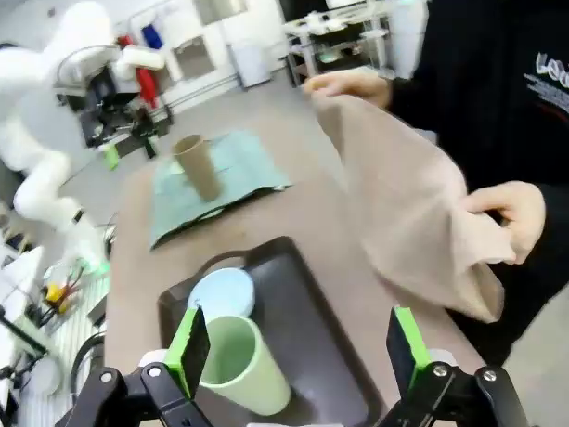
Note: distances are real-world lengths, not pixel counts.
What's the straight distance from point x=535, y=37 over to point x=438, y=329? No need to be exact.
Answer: Best guess: 42 centimeters.
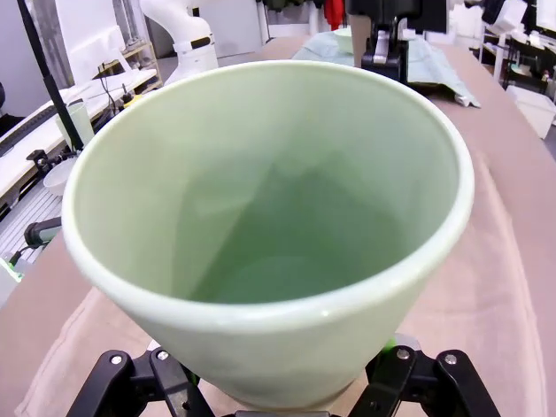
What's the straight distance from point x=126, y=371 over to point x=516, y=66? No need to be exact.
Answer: Best guess: 302 centimeters.
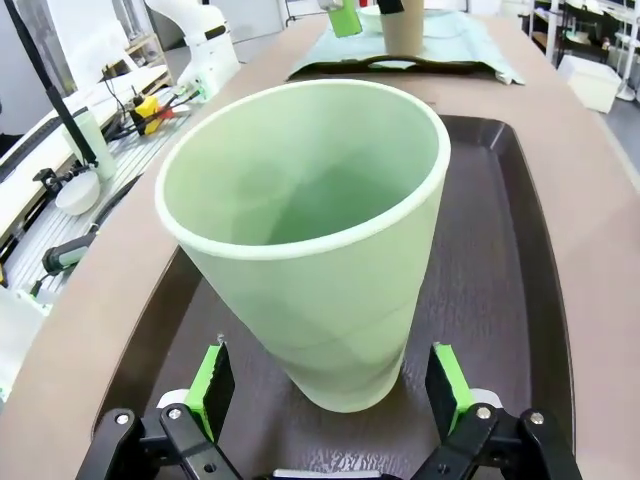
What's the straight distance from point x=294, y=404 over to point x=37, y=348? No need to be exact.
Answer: Best guess: 27 centimeters.
